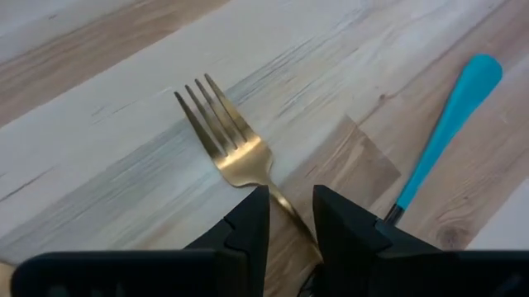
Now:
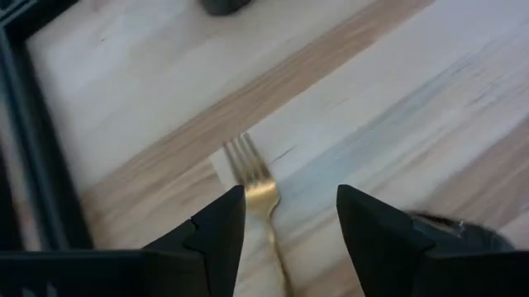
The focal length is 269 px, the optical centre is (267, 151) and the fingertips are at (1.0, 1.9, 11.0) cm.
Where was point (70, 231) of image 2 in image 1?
out of view
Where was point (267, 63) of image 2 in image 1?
[11, 47]
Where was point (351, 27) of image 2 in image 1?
[147, 9]
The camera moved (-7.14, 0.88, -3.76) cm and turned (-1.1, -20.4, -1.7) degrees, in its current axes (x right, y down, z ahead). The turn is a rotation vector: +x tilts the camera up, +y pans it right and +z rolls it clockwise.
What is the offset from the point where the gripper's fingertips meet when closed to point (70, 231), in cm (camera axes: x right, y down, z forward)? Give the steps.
Same point in image 1: out of view, so can't triangulate
Depth by eye ~ 18.7 cm
Right of the camera ~ -13.9 cm
Down from the camera ~ 5.7 cm
From the fingertips = (right, down, depth) - fingertips = (-13.9, 5.7, 18.7) - (1.0, 1.9, 11.0) = (-14.9, 3.8, 7.7) cm
Would closing now pinch that exact spot? no
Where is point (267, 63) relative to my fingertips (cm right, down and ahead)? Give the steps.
Same point in image 1: (11, 47)
Lens distortion: small
Corrected for the turn = (11, 47) rotated by (1.1, 20.4, 1.7) degrees = (153, 59)
Shift in x = 153 - 267 = -114 px
Pixels from centre = 153 - 267 = -114 px
Depth = (focal length * move right - pixels from centre * move ahead) / shift = (269 * (-7.14) - (-114) * (-3.76)) / (-114) = (-1920.66 - 428.64) / (-114) = -2349.3 / (-114) = 20.6 cm
Right of the camera = (x - centre x) * depth / focal length = (267 - 267) * 20.6 / 269 = 0.0 cm
Down from the camera = (y - centre y) * depth / focal length = (63 - 151) * 20.6 / 269 = -6.7 cm
From the fingertips = (right, down, depth) - fingertips = (0.0, -6.7, 20.6) - (1.0, 1.9, 11.0) = (-1.0, -8.6, 9.6) cm
Would closing now pinch that exact spot? no
